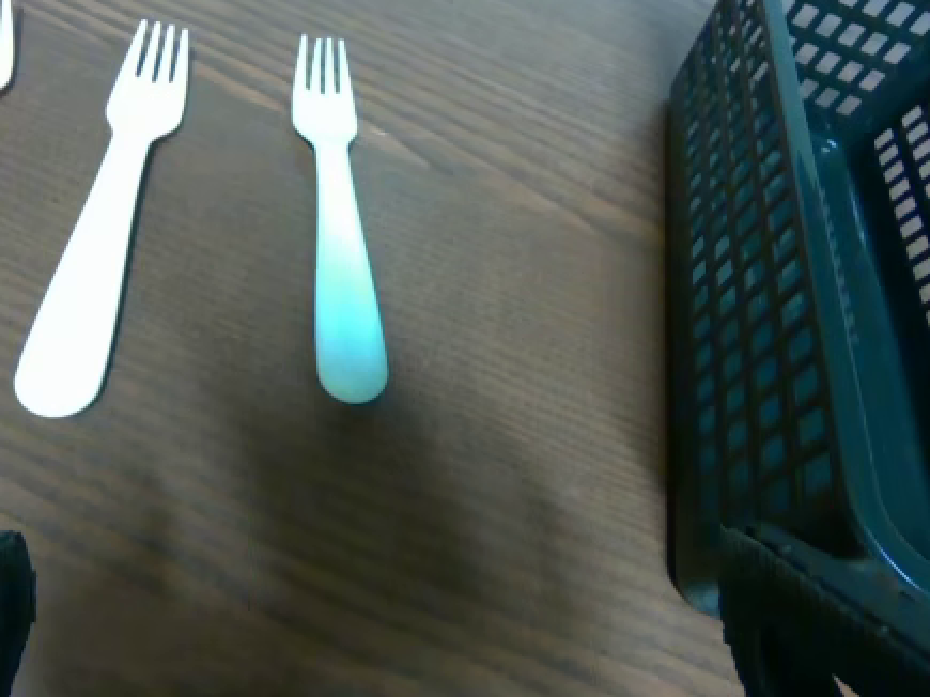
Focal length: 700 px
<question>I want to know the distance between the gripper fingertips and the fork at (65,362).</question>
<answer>The gap is 0.140 metres.</answer>
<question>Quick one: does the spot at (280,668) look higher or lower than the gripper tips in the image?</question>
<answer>The spot at (280,668) is lower in the image.</answer>
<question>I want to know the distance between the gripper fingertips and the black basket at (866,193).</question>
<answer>The gap is 0.340 metres.</answer>
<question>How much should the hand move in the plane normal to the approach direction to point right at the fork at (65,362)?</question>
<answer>The gripper should go 0.092 metres left and 0.028 metres down.</answer>
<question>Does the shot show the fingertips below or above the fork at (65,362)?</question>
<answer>In the shot, the fingertips are below the fork at (65,362).</answer>
